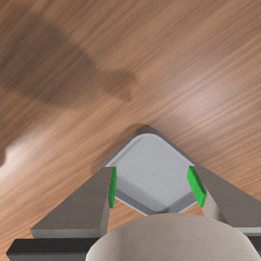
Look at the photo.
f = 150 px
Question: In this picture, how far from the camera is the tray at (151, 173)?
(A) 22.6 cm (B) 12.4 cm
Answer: A

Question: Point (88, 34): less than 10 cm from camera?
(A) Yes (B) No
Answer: B

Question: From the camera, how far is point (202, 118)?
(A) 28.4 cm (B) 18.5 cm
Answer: B

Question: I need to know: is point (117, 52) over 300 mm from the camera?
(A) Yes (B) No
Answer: B

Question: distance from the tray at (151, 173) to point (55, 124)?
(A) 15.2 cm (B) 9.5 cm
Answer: A

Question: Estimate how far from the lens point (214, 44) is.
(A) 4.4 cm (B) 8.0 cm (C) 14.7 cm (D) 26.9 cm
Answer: C

